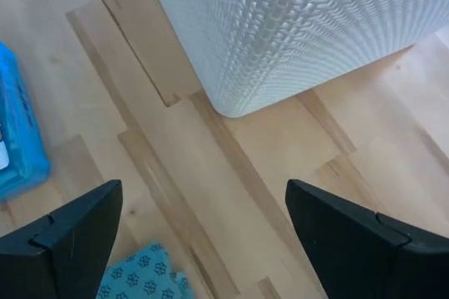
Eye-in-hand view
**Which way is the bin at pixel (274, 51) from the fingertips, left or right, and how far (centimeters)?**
right 3.3 centimeters

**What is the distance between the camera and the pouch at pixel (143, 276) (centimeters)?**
about 21.5 centimeters

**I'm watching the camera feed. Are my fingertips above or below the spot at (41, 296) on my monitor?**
above

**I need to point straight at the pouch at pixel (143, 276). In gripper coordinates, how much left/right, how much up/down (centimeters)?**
left 4.4 centimeters; down 11.5 centimeters

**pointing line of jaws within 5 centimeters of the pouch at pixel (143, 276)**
no

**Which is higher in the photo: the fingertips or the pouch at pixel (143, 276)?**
the fingertips

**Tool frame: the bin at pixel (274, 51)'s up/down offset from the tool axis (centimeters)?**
up 5.4 centimeters

